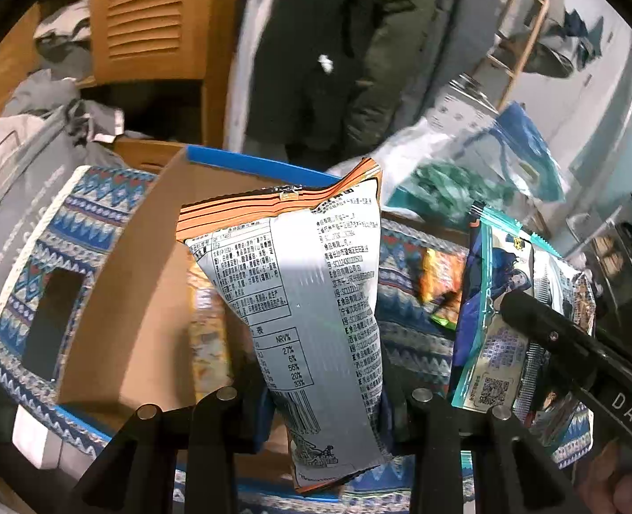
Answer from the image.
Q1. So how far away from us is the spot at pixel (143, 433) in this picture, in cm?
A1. I'd say 5.3 centimeters.

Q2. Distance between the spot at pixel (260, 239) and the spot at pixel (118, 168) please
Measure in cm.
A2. approx 45.4 centimeters

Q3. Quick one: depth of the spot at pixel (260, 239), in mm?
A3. Around 84 millimeters.

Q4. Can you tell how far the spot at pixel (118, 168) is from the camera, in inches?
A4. Maybe 14.3 inches.

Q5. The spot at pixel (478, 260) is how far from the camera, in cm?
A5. Roughly 14.0 centimeters.

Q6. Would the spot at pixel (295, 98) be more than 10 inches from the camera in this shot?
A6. Yes

